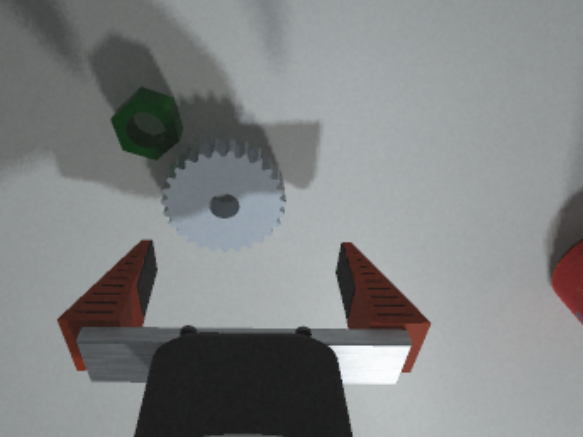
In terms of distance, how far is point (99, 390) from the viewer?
0.974 feet

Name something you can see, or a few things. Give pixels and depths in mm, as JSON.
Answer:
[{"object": "nut", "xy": [144, 139], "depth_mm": 171}, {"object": "gear", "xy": [231, 178], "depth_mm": 180}]

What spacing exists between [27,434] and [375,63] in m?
0.39

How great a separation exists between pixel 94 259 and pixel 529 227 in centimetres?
24.7

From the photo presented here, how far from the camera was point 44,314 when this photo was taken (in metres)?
0.24

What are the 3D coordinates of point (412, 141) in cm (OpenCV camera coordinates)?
(5.7, -3.8, 19.4)

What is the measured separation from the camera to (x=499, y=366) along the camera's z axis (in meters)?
0.32

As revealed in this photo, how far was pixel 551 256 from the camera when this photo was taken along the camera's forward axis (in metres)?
0.25

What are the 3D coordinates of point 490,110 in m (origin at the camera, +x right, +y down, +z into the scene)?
(0.091, -0.051, 0.188)

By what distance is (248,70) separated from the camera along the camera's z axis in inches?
6.44

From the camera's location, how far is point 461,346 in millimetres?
301

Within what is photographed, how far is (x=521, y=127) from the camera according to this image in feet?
0.64

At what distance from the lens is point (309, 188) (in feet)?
0.67
